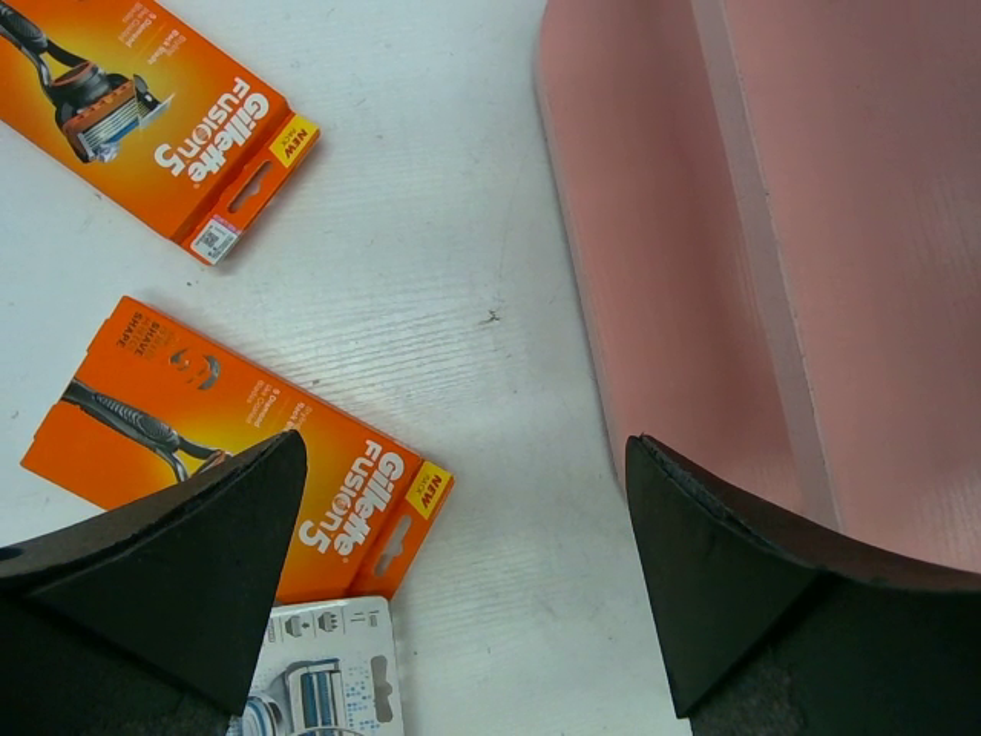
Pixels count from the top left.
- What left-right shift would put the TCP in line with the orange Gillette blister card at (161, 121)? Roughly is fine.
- left: 170 mm
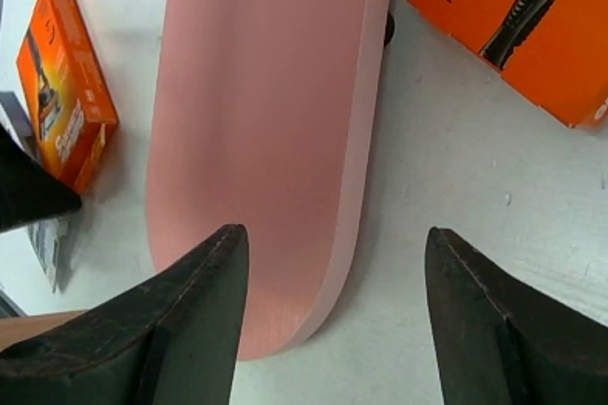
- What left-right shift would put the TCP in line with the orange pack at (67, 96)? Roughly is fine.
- left: 224 mm
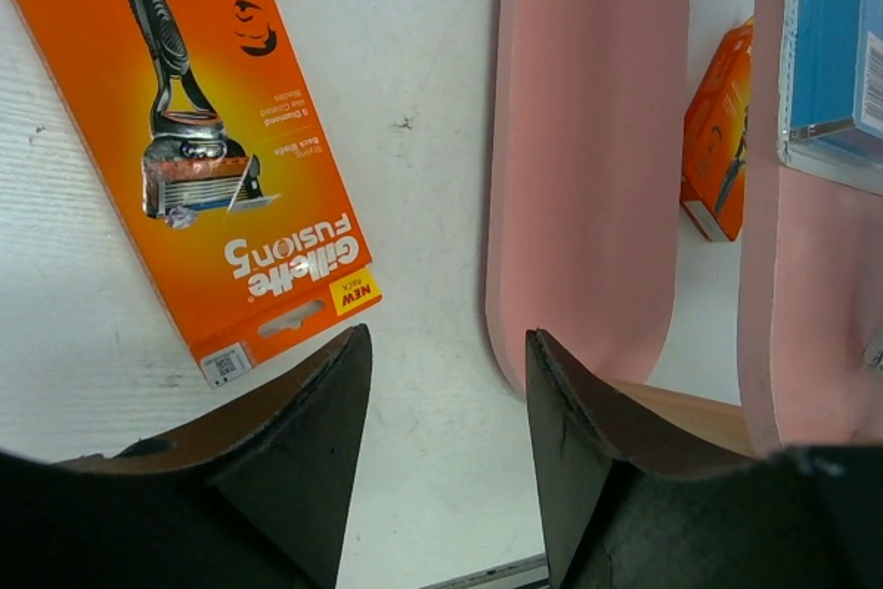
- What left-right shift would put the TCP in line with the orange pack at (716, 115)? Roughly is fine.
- right: 212 mm
